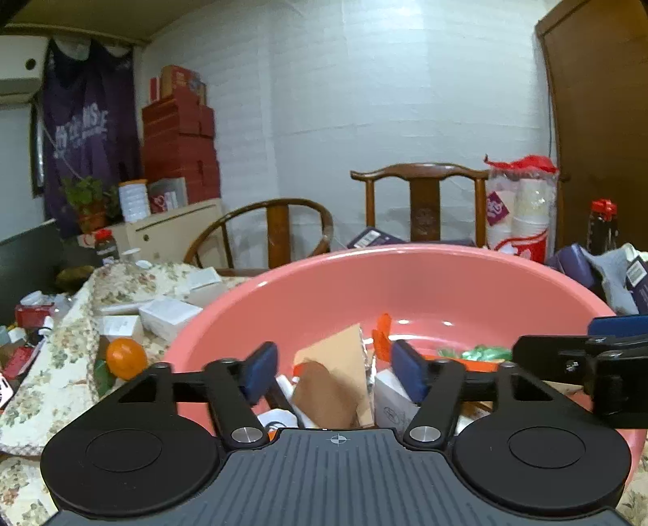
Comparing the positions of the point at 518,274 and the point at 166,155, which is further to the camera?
the point at 166,155

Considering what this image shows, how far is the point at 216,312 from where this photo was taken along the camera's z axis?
0.256 m

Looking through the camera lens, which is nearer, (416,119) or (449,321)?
(449,321)

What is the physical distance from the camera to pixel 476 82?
1072mm

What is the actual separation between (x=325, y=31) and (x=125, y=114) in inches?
46.93

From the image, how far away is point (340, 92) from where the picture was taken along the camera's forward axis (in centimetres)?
121.0

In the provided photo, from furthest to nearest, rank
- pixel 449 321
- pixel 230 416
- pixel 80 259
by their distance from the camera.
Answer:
1. pixel 80 259
2. pixel 449 321
3. pixel 230 416

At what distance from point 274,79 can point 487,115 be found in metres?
1.040

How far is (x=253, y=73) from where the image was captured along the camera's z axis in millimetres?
1271

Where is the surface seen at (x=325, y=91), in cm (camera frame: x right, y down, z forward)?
(-5.2, -85.0, 122.7)

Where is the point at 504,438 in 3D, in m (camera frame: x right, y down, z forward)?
(0.036, 0.035, 0.050)

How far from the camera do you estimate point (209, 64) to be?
1.270 meters

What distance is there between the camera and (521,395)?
76 mm

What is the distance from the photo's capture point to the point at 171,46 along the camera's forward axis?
122.9cm

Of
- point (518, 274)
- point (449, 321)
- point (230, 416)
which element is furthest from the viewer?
point (449, 321)

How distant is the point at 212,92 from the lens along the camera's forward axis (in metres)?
1.336

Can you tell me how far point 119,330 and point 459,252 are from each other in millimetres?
458

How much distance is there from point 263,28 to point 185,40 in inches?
20.61

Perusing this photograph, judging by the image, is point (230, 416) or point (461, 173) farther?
point (461, 173)

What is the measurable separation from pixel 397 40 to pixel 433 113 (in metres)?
0.393

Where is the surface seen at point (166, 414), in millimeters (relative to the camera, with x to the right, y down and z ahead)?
(-41, 34, 59)

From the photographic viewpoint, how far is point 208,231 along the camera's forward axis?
1.272m

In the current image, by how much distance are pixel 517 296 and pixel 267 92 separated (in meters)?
1.494
